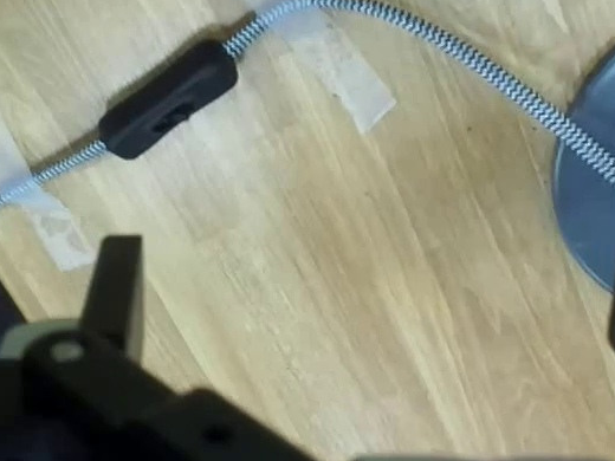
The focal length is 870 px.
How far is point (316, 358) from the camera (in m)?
0.399
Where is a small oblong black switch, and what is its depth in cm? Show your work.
Location: (193, 80)
Edges: (106, 144), (228, 55)
Size in the image = sqrt((228 - 106)^2 + (144 - 55)^2) = 151 px
Real size: about 5.9 cm
Depth = focal length * real size / size in the image = 870 * 5.9 / 151 = 34.0 cm
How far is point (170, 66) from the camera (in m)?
0.325
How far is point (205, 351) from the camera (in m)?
0.404
